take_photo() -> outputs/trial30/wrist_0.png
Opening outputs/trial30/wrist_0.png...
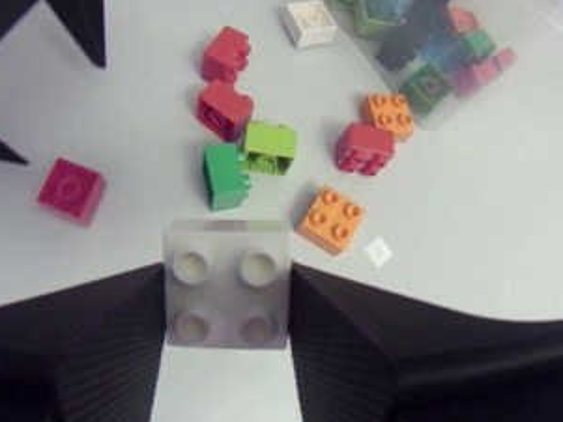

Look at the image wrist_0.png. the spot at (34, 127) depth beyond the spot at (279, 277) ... 158 mm
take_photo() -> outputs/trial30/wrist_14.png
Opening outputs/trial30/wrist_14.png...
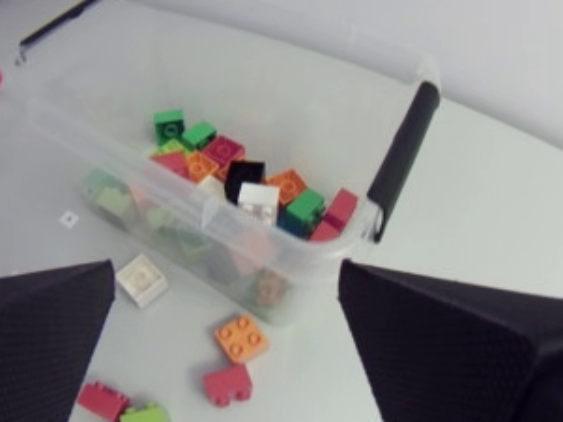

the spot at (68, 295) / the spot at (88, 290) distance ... 11 mm
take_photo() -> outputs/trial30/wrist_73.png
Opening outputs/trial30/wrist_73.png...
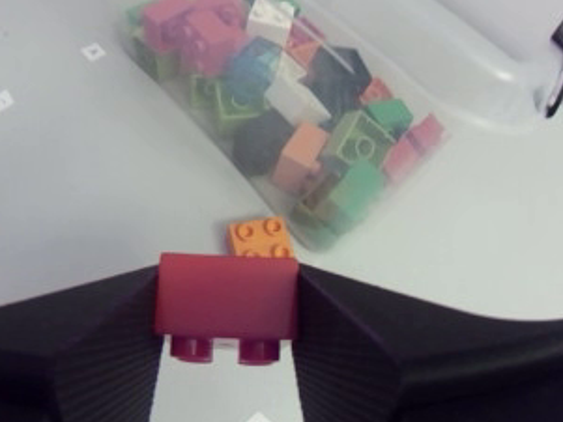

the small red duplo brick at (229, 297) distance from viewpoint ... 92 mm
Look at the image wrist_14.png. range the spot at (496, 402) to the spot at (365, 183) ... 329 mm
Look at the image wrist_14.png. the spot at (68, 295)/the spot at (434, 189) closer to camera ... the spot at (68, 295)
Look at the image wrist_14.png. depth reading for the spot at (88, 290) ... 90 mm
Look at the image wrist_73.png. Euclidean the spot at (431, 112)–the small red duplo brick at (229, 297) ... 80 mm
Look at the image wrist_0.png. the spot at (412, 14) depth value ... 253 mm
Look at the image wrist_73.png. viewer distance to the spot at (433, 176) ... 306 mm
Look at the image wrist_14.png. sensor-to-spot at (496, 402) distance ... 53 mm
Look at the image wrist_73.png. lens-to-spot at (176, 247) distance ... 239 mm
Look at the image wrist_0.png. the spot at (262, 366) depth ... 245 mm
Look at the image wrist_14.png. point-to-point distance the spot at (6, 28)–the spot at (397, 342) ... 802 mm
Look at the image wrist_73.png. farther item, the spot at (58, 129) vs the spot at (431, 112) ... the spot at (58, 129)
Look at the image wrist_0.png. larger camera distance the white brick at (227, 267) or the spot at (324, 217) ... the spot at (324, 217)
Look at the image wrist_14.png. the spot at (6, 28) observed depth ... 594 mm
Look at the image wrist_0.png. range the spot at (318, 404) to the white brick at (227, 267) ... 39 mm
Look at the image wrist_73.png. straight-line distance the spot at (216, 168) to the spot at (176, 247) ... 60 mm
